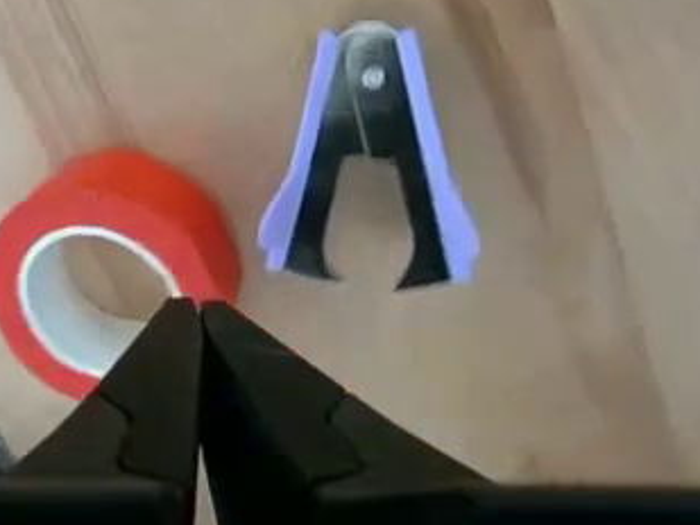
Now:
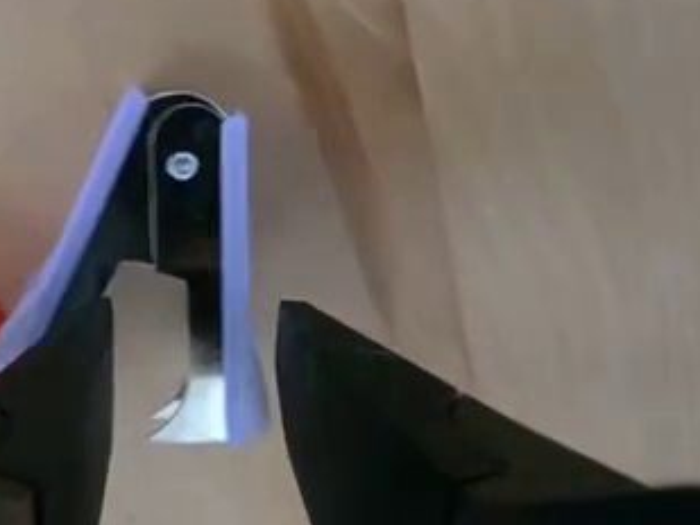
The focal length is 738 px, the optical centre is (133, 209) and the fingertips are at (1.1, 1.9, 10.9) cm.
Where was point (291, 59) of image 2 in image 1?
out of view
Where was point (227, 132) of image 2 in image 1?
[402, 47]
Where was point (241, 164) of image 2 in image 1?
[419, 71]
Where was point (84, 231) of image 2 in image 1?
[312, 135]
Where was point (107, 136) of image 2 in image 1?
[315, 66]
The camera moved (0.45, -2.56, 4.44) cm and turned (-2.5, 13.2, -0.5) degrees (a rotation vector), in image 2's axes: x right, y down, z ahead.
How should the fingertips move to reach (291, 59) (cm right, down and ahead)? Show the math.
In image 1: out of view, so can't triangulate
Depth ≈ 10.9 cm
Right of the camera = (x − centre x) × depth ÷ focal length = (291 − 133) × 10.9 ÷ 738 = 2.3 cm
Down from the camera = (y − centre y) × depth ÷ focal length = (59 − 209) × 10.9 ÷ 738 = -2.2 cm
Offset = (right, down, depth) − fingertips = (2.3, -2.2, 10.9) − (1.1, 1.9, 10.9) = (1.2, -4.1, 0.0) cm
Is that point where the fingertips would close? no
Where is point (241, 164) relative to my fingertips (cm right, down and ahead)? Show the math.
In image 1: (419, 71)
Lens distortion: small
Without the rotation = (419, 71) rotated by (2.5, -13.2, 0.5) degrees = (239, 48)
Parallax in y = 48 − 164 = -116 px
Pixels from centre = 48 − 209 = -161 px
Depth = (focal length × move down − pixels from centre × move ahead) ÷ parallax = (738 × (-2.56) − (-161) × 4.44) ÷ (-116) = (-1889.28 − (-714.84)) ÷ (-116) = -1174.44 ÷ (-116) = 10.1 cm
Right of the camera = (x − centre x) × depth ÷ focal length = (241 − 133) × 10.1 ÷ 738 = 1.5 cm
Down from the camera = (y − centre y) × depth ÷ focal length = (164 − 209) × 10.1 ÷ 738 = -0.6 cm
Offset = (right, down, depth) − fingertips = (1.5, -0.6, 10.1) − (1.1, 1.9, 10.9) = (0.4, -2.5, -0.8) cm
Is that point where the fingertips would close? no
